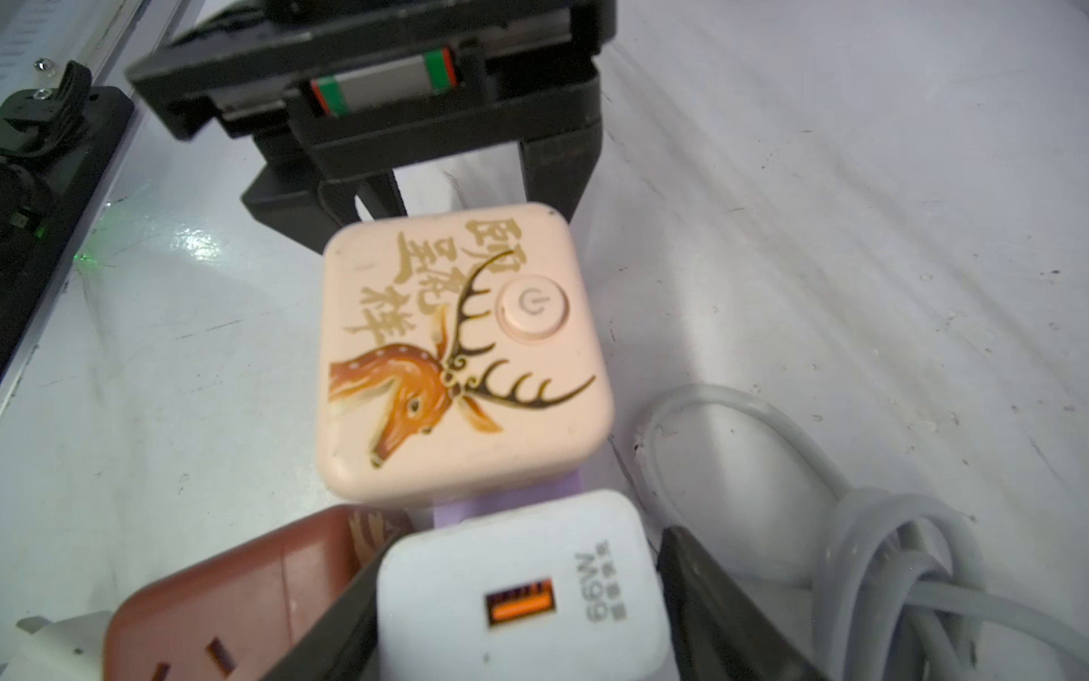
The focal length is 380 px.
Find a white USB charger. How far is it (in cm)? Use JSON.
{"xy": [527, 592], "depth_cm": 6.6}
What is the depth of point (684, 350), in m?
0.172
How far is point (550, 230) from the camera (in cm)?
9.1
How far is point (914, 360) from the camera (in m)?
0.169
